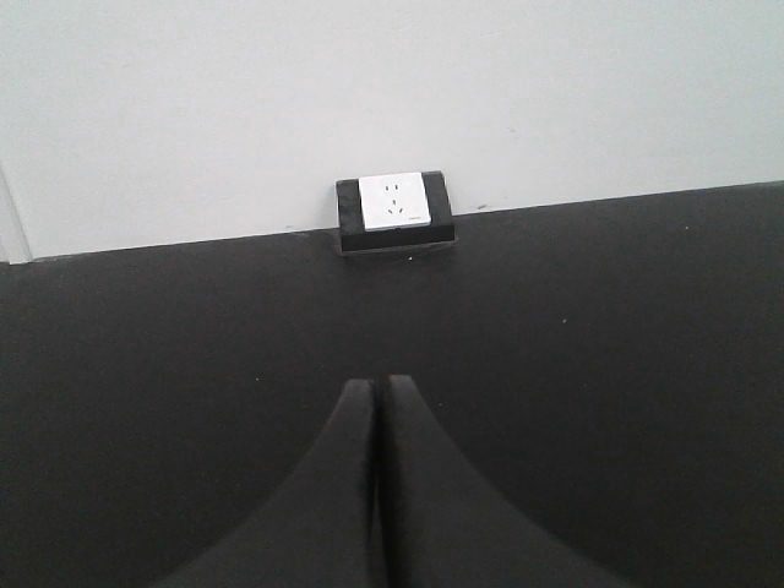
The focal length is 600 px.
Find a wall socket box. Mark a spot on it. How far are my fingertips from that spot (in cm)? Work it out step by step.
Where the fingertips would meet: at (379, 417), depth ~ 12.0 cm
Wall socket box: at (387, 211), depth ~ 77.0 cm
Ahead = object depth - fingertip depth = 77.0 - 12.0 = 65.0 cm
Right of the fingertips ~ 1.2 cm
Down from the fingertips ~ -10.2 cm
Total distance = sqrt(ahead**2 + right**2 + down**2) = sqrt(65.0**2 + 1.2**2 + (-10.2)**2) = 65.8 cm
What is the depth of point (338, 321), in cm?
61.6
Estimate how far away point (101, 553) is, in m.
0.384
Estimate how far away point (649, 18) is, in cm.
76.1
